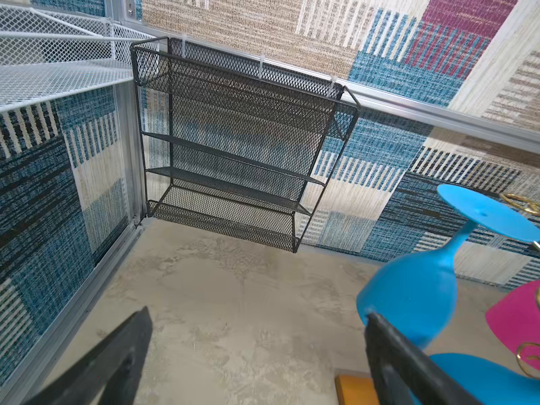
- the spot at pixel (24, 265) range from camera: 0.311 metres.
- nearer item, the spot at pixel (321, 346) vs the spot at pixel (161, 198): The spot at pixel (321, 346).
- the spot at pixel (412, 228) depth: 0.634 metres.
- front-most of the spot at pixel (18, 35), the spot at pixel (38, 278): The spot at pixel (18, 35).
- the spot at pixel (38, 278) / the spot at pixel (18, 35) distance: 0.319 metres.
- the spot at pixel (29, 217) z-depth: 0.306 metres.
